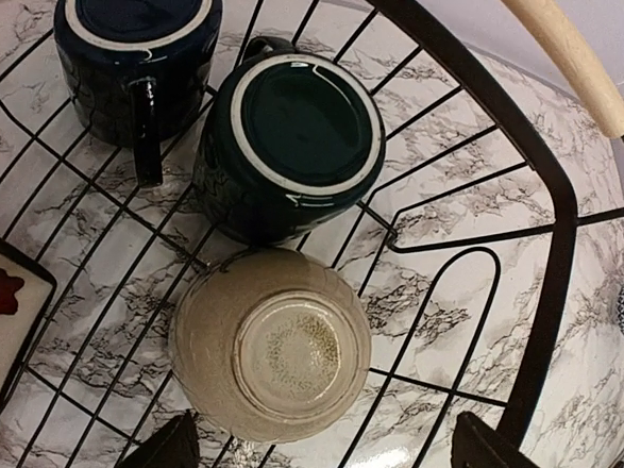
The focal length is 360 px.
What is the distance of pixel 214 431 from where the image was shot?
0.208 m

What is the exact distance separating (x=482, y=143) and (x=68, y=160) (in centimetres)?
38.9

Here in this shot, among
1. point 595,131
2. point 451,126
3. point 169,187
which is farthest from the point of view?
point 595,131

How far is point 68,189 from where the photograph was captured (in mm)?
200

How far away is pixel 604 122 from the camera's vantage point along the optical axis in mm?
119

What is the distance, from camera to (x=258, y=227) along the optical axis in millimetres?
177

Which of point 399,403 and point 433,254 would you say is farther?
point 433,254

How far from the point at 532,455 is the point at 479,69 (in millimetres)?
434

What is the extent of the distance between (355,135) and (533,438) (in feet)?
1.361

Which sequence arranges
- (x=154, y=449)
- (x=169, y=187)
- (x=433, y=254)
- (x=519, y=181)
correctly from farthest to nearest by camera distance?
1. (x=519, y=181)
2. (x=433, y=254)
3. (x=169, y=187)
4. (x=154, y=449)

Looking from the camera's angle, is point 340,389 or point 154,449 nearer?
point 154,449

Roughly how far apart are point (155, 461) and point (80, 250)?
178 mm

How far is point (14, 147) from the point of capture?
18.6 cm

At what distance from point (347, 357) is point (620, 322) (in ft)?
1.810

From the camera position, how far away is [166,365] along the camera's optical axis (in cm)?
20.6

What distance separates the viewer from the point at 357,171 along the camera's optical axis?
0.502 ft

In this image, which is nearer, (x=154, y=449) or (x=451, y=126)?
(x=154, y=449)

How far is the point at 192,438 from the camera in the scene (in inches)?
3.54

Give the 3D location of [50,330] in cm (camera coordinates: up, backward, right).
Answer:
(-5.9, -18.0, -16.6)

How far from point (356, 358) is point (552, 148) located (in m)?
0.461

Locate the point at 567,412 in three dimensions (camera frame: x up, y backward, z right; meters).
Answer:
(-0.239, -0.360, 0.348)

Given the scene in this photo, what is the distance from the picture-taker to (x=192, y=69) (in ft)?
0.505

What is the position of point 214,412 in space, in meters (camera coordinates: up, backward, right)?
(-0.082, -0.149, -0.046)
